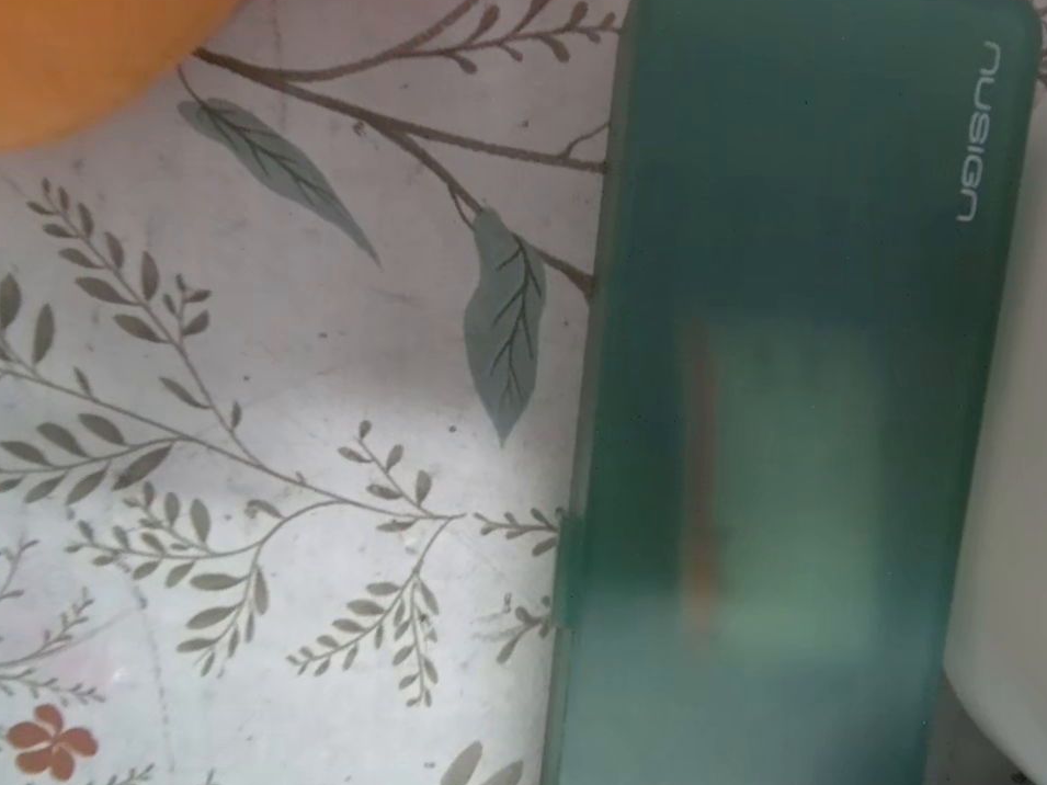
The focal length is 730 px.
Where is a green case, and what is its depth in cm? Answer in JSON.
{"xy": [826, 89], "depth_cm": 12.0}
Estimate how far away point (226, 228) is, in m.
0.133
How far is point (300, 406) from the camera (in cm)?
13.8
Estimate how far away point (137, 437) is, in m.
0.136
